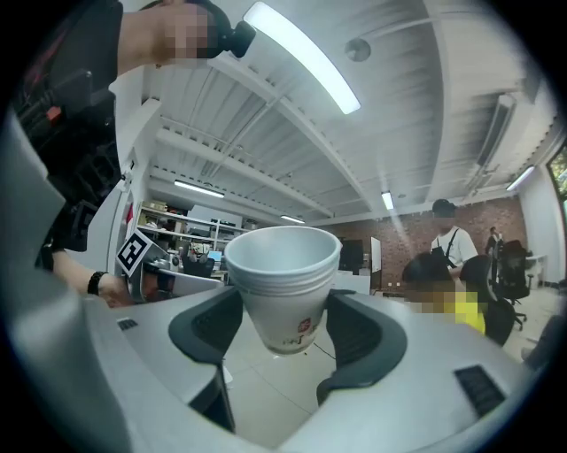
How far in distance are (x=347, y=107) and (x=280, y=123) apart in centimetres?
96.8

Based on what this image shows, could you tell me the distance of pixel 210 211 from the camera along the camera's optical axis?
4.25 meters

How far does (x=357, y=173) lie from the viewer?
2498 millimetres

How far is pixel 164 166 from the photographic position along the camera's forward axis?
2.43 meters

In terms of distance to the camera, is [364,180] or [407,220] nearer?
[364,180]

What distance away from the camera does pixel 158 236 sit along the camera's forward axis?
2701 mm

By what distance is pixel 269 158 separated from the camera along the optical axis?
2.34 metres

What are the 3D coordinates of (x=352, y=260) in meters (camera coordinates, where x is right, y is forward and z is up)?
(1.986, 3.490, -1.055)

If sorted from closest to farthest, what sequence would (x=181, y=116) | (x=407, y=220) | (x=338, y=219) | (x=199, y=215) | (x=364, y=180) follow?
1. (x=181, y=116)
2. (x=364, y=180)
3. (x=407, y=220)
4. (x=199, y=215)
5. (x=338, y=219)

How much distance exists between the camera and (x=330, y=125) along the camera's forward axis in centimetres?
152.0

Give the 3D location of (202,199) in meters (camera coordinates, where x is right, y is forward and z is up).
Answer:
(-2.376, 3.600, 0.719)

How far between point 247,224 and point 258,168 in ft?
6.69

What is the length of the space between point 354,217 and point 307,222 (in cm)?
194.0

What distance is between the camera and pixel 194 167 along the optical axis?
257.9 cm

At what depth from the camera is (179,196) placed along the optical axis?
123.73 inches

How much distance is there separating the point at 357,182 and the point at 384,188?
89.4 centimetres

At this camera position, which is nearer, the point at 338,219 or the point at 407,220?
the point at 407,220
